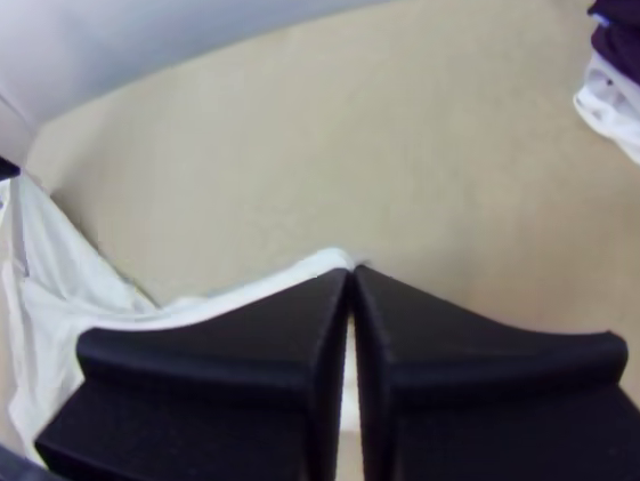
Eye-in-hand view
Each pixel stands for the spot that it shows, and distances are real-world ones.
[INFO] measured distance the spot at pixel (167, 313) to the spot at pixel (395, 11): 0.348 m
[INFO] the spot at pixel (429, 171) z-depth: 0.259 m
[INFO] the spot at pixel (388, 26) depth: 0.326 m
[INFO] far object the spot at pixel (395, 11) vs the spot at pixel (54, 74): the spot at pixel (54, 74)
